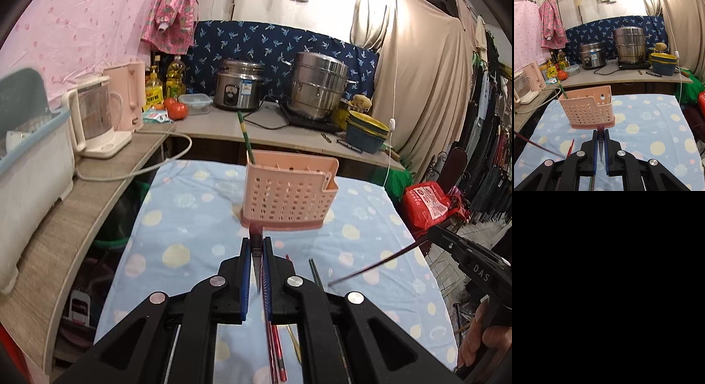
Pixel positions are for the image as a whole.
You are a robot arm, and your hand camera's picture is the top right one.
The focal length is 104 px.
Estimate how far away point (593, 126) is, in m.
0.404
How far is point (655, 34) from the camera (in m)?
0.792
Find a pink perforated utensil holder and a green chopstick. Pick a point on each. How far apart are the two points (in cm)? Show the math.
Pink perforated utensil holder: at (587, 109), depth ≈ 35.6 cm
Green chopstick: at (563, 89), depth ≈ 39.1 cm
Offset across the image ≈ 13.2 cm
Depth offset = 39.1 - 35.6 = 3.5 cm
Straight-line distance = sqrt(offset across the image^2 + depth offset^2) = sqrt(13.2^2 + 3.5^2) = 13.7 cm
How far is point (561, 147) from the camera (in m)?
0.356
